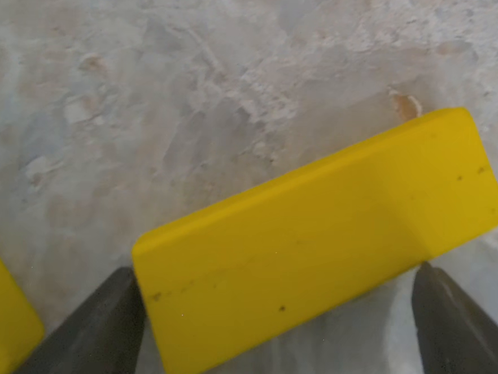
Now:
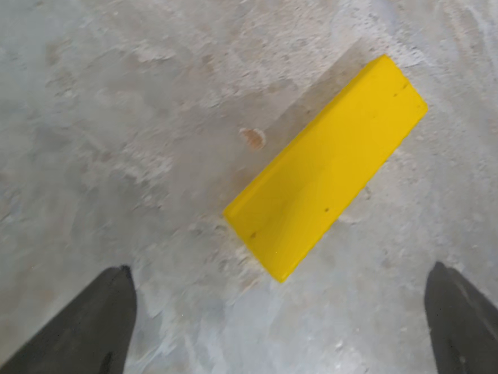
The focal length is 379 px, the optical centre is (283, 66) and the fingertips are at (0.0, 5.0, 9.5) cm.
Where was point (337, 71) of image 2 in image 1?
out of view
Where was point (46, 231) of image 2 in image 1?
[137, 147]
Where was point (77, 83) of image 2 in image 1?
out of view
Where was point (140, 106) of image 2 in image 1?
[273, 27]
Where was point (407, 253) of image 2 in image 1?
out of view
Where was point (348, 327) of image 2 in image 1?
out of view
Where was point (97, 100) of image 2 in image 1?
[224, 5]
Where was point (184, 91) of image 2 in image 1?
[330, 22]
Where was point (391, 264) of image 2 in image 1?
out of view
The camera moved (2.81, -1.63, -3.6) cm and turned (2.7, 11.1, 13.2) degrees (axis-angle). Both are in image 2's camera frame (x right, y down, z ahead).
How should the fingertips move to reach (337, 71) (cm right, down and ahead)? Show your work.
Match in image 1: out of view, so can't triangulate
Estimated depth: about 16.7 cm
Right of the camera = (x - centre x) * depth / focal length = (337 - 283) * 16.7 / 379 = 2.4 cm
Down from the camera = (y - centre y) * depth / focal length = (71 - 66) * 16.7 / 379 = 0.2 cm
From the fingertips = (right, down, depth) - fingertips = (2.4, 0.2, 16.7) - (0.0, 5.0, 9.5) = (2.4, -4.8, 7.2) cm
Is that point where the fingertips would close? no
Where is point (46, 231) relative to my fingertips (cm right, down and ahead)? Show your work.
Match in image 1: (137, 147)
Lens distortion: small, but non-square pixels can throw off triangulation
Estimated depth: about 12.7 cm
Right of the camera: about -7.9 cm
Down from the camera: about 5.1 cm
From the fingertips = (right, down, depth) - fingertips = (-7.9, 5.1, 12.7) - (0.0, 5.0, 9.5) = (-7.9, 0.1, 3.2) cm
Is that point where the fingertips would close? no
